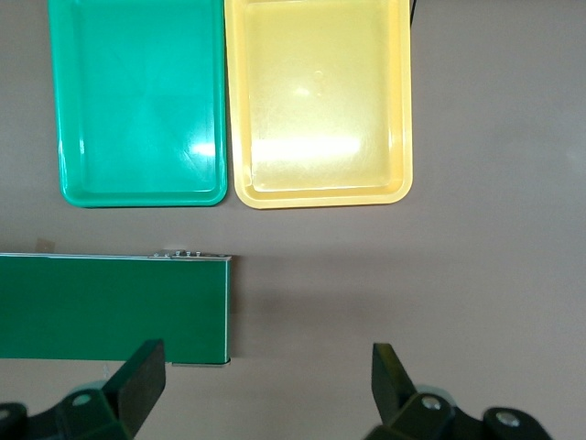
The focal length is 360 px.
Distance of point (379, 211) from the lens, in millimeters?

Approximately 554 mm.

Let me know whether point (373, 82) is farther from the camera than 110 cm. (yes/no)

No

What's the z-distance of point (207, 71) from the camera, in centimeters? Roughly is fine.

It's roughly 54 cm from the lens.

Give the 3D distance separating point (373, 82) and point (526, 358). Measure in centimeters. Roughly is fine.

~51 cm

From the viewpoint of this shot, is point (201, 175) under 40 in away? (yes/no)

Yes

